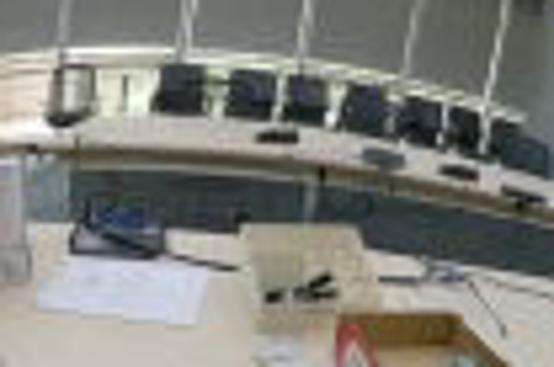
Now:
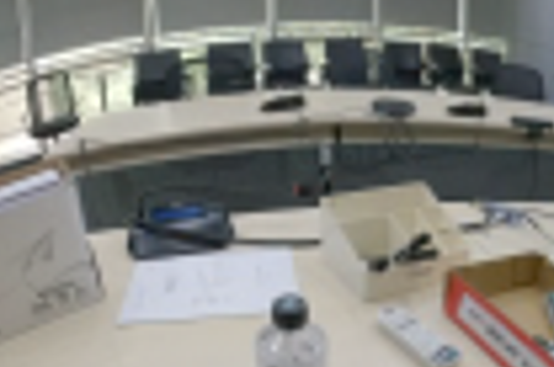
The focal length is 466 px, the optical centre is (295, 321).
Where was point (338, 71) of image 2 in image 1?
[354, 117]
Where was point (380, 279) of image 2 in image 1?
[273, 310]
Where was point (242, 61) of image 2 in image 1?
[256, 89]
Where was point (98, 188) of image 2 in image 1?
[88, 186]
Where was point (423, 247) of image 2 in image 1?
[324, 286]
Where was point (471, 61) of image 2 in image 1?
[490, 129]
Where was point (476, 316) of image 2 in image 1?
[357, 363]
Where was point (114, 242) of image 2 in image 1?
[62, 234]
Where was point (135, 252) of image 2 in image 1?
[74, 247]
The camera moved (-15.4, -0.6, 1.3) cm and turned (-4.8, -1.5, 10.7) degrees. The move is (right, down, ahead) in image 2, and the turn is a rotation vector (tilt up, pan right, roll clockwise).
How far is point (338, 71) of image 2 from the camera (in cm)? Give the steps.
Match in image 1: (354, 117)
Lens distortion: too large to triangulate
Estimated depth ≈ 459.7 cm
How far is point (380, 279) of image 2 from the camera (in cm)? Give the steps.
Match in image 1: (273, 310)
Lens distortion: small
Corrected for the turn = (273, 310) rotated by (4.8, 1.5, -10.7) degrees = (280, 274)
Shift in x = 280 − 380 = -100 px
Pixels from centre = 280 − 295 = -15 px
Depth = (focal length × move right − pixels from centre × move ahead) ÷ shift = (466 × (-15.4) − (-15) × 1.3) ÷ (-100) = (-7176.4 − (-19.5)) ÷ (-100) = -7156.9 ÷ (-100) = 71.6 cm
